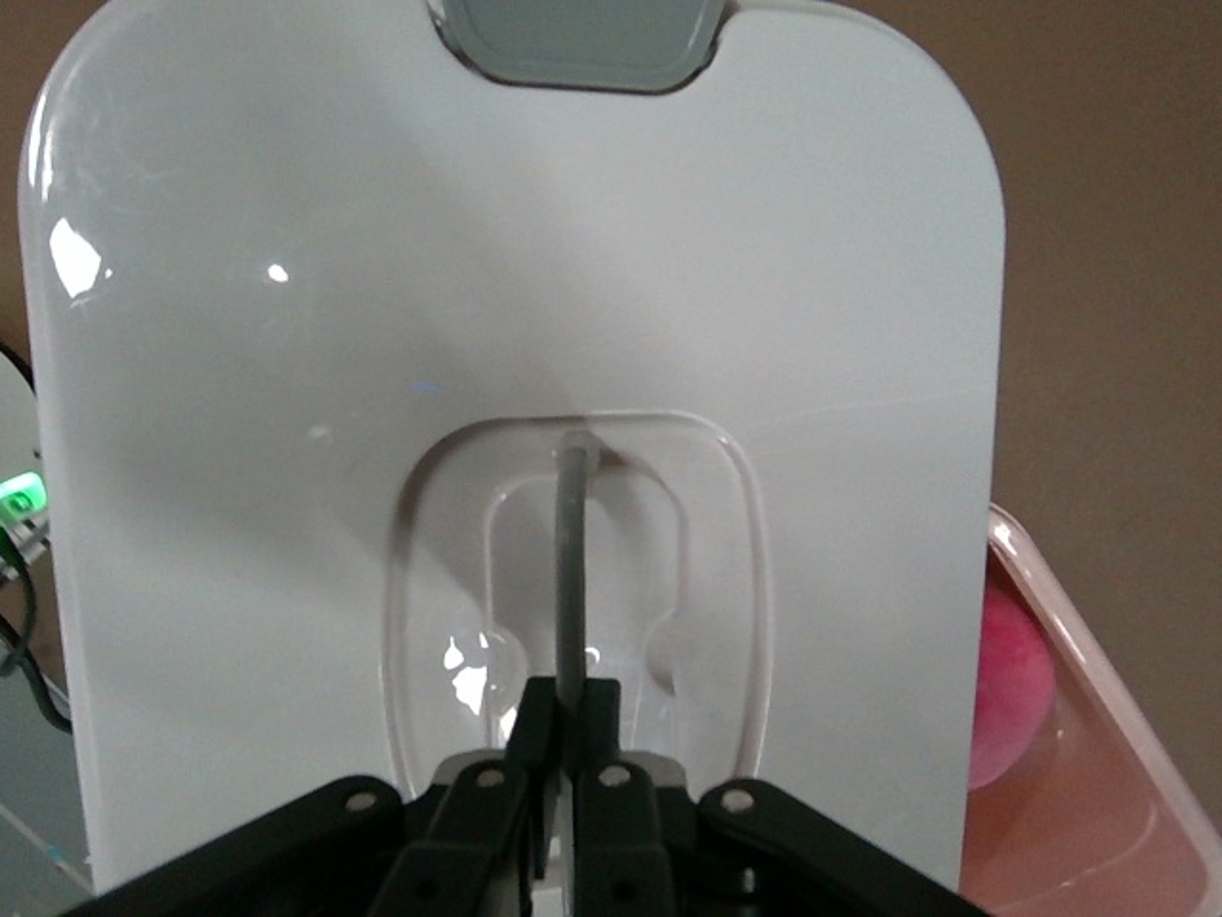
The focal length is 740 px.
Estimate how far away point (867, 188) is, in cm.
18.1
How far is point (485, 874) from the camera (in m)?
0.09
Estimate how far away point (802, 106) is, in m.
0.17
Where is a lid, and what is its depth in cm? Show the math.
Position in the image: (514, 289)
Endpoints: (43, 444), (992, 442)
Size in pixels = sqrt((992 - 43)^2 + (444 - 442)^2) = 949 px
Real size: about 22.9 cm
Distance = focal length * real size / size in pixels = 740 * 22.9 / 949 = 17.9 cm
